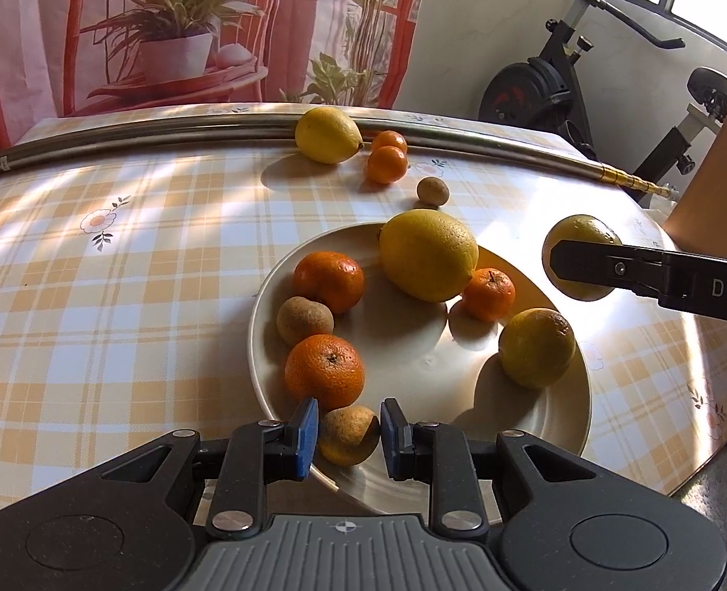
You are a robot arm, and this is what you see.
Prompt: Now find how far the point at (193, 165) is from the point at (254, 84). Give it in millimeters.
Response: 506 mm

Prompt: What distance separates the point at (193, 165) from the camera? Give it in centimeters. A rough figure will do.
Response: 33 cm

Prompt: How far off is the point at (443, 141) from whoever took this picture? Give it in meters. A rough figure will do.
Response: 0.43 m

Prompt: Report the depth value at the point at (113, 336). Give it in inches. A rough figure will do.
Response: 8 in

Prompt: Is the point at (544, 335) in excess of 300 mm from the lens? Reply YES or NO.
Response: NO

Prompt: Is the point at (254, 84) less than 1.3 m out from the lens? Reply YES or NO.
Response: YES

